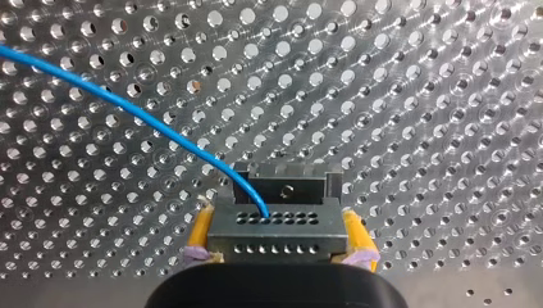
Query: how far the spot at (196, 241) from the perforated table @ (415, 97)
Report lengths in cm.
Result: 18.0cm.
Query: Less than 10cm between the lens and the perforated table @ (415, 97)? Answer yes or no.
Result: No.
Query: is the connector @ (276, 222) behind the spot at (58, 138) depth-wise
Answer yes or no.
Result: No.
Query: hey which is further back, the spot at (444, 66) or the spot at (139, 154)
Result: The spot at (139, 154).
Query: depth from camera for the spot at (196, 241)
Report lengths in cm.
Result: 11.9cm.
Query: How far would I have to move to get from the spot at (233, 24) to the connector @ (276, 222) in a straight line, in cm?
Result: 15.1cm.
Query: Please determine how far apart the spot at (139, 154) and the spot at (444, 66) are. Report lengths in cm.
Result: 20.7cm.
